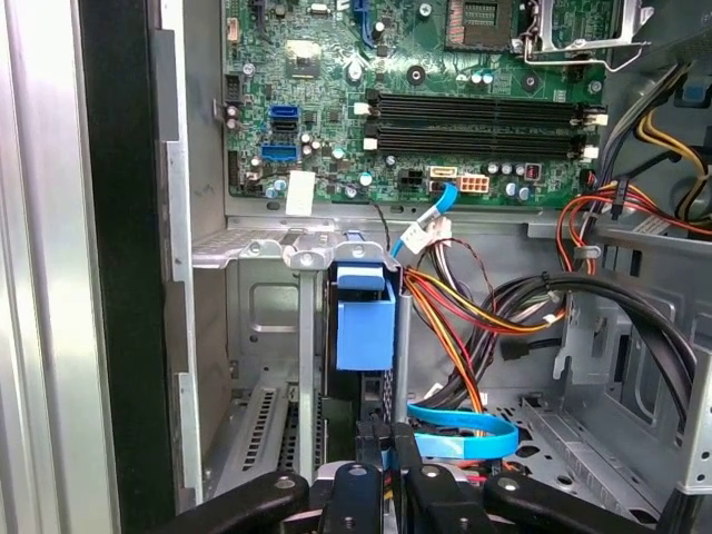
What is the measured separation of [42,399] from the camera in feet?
1.076

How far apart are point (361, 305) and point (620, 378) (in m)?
0.212

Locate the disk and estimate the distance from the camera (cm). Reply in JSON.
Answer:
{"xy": [365, 316], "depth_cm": 16.2}

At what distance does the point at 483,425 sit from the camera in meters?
0.213

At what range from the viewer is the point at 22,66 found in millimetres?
285

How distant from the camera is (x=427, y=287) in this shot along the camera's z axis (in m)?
0.263

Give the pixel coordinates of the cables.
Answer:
[486, 323]

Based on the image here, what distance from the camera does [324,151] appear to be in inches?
11.34

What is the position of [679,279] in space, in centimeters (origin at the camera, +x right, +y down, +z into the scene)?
(16.8, 0.4, 22.6)

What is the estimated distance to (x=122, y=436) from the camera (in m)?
0.148

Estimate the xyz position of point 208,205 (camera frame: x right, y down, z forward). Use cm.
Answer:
(-8.7, -4.0, 26.0)

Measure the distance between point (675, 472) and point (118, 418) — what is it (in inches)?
8.73

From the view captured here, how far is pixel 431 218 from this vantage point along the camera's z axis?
25.0cm

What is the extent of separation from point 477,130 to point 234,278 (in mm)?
196

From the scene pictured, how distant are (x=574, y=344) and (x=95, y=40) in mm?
286

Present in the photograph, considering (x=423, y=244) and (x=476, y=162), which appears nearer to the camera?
(x=423, y=244)

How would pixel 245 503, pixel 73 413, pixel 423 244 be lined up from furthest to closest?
pixel 73 413 > pixel 423 244 > pixel 245 503

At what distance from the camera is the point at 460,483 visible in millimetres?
106

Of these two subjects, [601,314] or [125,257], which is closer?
[125,257]
